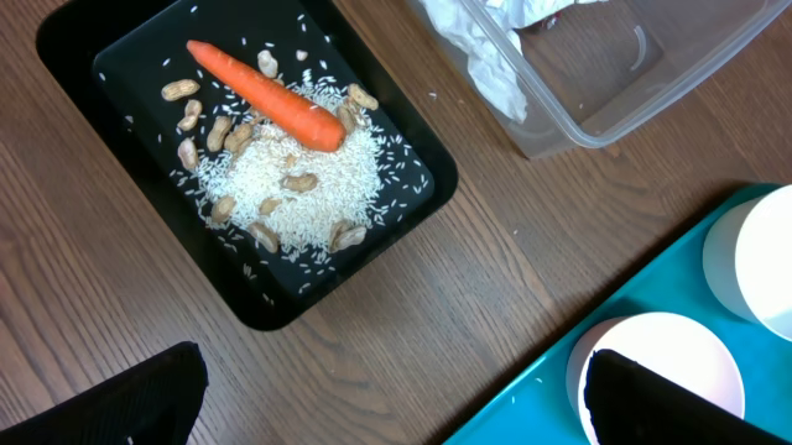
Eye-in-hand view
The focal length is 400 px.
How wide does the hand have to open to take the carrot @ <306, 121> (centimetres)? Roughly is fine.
2 cm
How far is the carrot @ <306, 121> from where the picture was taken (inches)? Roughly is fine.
11 in
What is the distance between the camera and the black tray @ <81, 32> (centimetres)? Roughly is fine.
29 cm
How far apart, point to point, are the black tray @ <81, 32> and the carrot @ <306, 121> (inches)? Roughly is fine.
7 in
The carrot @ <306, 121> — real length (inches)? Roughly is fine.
5 in
